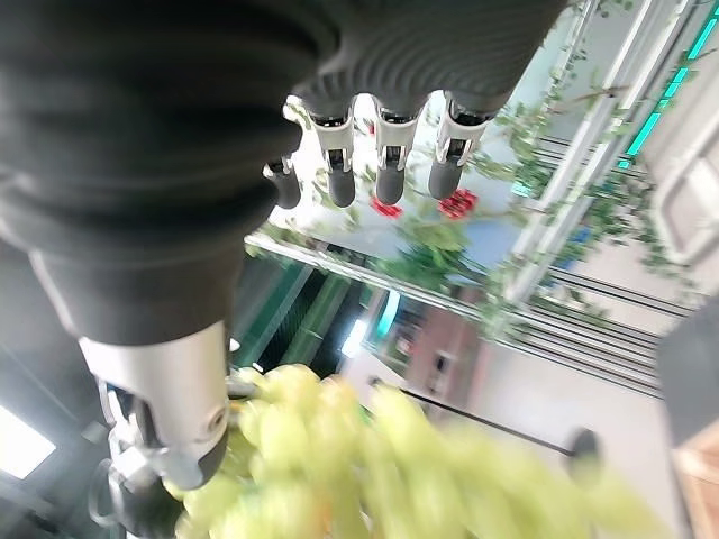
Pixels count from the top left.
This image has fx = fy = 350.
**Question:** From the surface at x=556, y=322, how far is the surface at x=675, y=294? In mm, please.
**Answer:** 528 millimeters

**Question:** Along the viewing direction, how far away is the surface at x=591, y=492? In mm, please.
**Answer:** 116 millimeters

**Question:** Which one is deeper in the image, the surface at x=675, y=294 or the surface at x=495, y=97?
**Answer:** The surface at x=675, y=294

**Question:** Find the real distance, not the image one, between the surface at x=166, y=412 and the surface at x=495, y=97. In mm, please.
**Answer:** 115 millimeters

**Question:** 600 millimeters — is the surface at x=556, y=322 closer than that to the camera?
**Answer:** Nope

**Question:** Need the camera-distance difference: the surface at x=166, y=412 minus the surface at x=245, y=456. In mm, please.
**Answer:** -76 millimeters

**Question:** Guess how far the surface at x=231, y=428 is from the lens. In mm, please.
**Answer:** 173 millimeters

